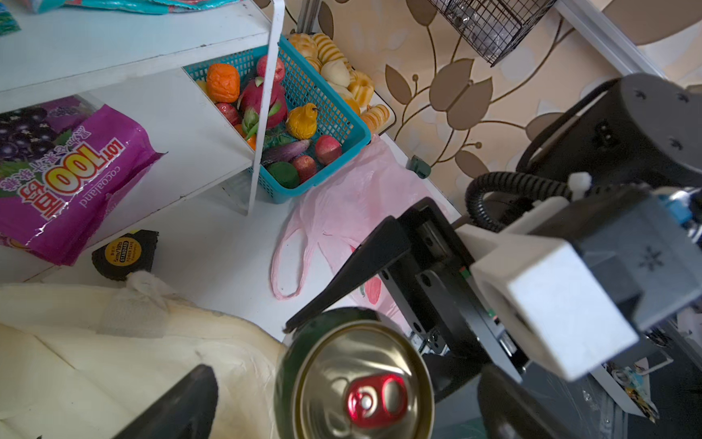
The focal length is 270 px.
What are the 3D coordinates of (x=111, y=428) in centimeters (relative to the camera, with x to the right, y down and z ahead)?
(-29.9, 24.4, 32.6)

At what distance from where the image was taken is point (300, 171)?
54.9 cm

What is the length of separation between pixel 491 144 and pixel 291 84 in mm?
506

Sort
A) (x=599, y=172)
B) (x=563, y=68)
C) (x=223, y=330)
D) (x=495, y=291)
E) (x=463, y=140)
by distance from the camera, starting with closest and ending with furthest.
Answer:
1. (x=495, y=291)
2. (x=599, y=172)
3. (x=223, y=330)
4. (x=563, y=68)
5. (x=463, y=140)

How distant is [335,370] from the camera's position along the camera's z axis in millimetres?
100

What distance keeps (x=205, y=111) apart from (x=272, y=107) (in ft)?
0.547

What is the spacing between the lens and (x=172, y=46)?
0.629ft

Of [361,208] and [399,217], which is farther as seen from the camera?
[361,208]

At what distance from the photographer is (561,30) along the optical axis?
504 millimetres

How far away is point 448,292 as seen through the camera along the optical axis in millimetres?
139

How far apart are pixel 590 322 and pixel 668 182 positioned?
0.100 metres

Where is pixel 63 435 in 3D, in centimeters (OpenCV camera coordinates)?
(-34.1, 23.9, 30.9)

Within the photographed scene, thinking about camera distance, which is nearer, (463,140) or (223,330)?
(223,330)

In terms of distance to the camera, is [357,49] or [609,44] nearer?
[609,44]

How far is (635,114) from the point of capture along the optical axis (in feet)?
0.406

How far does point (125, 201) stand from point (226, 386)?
0.215 metres

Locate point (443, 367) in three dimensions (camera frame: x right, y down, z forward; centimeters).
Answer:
(5.4, 8.2, 15.8)

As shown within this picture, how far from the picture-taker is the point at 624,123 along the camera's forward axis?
0.125 meters

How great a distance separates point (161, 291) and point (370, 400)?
0.173 m

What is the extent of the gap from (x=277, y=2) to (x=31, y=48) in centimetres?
15.7

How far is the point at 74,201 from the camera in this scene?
0.223 metres

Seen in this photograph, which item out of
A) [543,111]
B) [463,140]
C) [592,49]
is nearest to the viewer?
[592,49]

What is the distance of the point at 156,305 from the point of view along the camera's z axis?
18.7 centimetres
